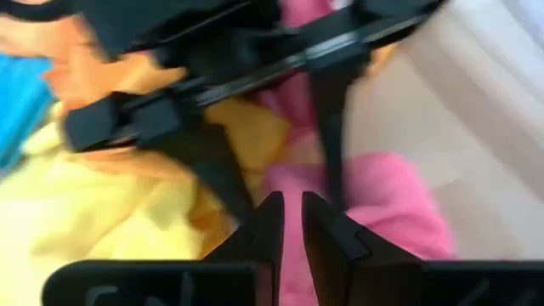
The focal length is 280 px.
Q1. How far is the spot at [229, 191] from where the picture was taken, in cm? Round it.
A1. That's 14cm.

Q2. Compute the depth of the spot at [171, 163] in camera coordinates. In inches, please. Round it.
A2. That's 6in.

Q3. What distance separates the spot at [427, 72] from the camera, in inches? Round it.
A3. I'd say 8in.

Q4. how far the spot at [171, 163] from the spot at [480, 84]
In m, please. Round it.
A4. roughly 0.21m

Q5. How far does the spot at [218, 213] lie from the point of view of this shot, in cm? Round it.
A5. Its depth is about 18cm.

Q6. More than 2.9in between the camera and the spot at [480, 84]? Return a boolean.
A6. true

